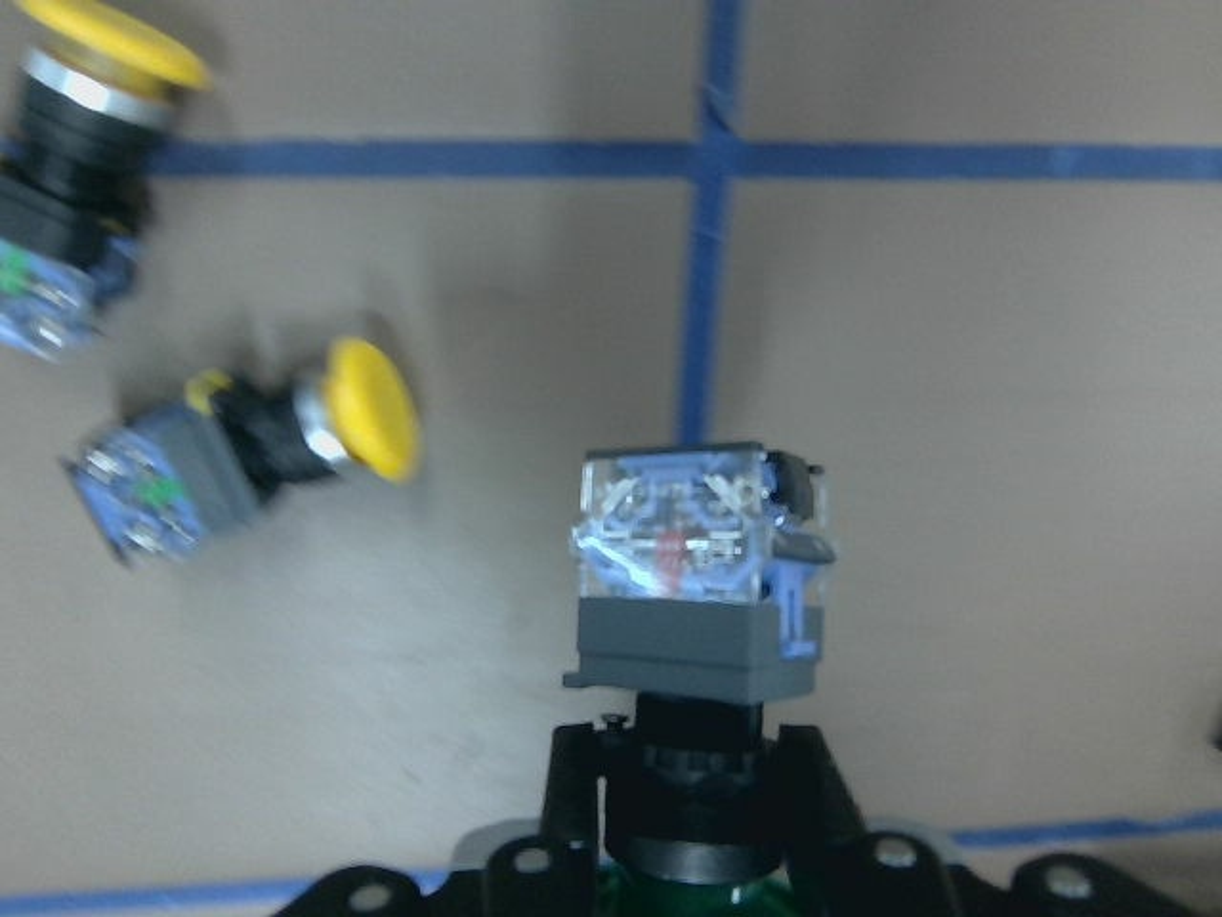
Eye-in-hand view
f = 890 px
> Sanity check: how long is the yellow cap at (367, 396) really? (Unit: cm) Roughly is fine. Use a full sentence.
The longest measurement of the yellow cap at (367, 396) is around 4 centimetres.
